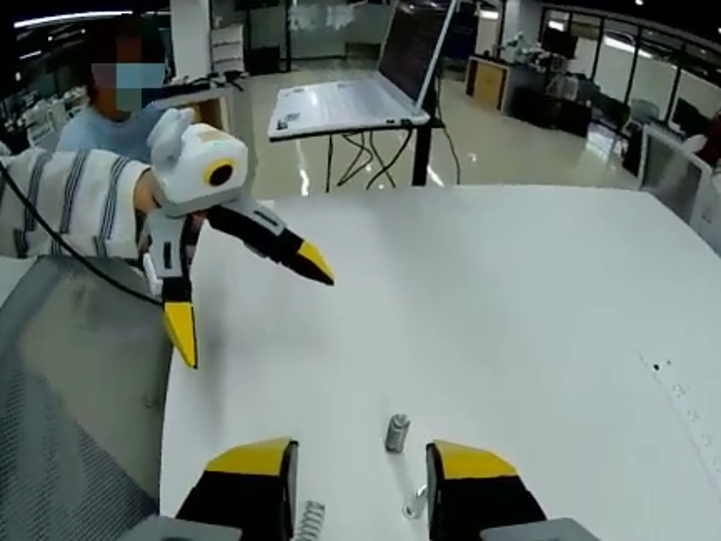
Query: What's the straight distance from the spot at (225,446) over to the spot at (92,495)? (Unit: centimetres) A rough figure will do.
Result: 15 centimeters
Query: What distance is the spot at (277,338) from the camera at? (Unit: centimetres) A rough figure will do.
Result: 37 centimeters
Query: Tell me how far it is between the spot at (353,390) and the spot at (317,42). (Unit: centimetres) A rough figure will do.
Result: 587 centimeters
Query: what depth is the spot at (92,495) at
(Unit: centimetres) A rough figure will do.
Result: 20 centimeters
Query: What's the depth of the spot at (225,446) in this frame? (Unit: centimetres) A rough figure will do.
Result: 27 centimeters
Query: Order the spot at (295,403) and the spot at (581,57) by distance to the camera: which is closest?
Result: the spot at (295,403)
